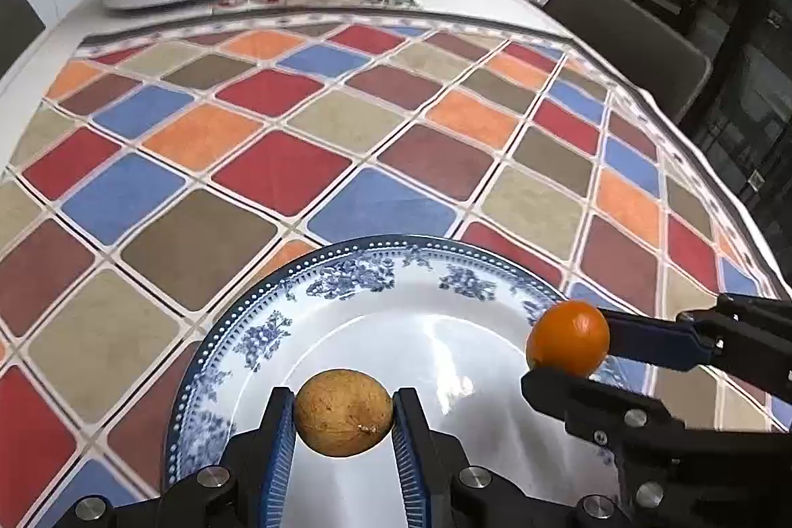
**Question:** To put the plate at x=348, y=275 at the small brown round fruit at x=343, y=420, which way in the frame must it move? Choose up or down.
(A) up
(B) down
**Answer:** (B)

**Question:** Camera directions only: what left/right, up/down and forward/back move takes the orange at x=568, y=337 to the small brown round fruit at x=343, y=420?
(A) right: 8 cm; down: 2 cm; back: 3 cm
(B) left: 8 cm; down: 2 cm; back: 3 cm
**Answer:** (B)

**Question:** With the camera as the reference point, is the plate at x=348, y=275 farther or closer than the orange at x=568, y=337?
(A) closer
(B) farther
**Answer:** (B)

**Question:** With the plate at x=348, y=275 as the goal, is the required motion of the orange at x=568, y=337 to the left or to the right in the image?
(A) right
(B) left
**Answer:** (B)

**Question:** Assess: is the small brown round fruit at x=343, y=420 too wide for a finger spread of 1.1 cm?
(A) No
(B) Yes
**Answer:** (B)

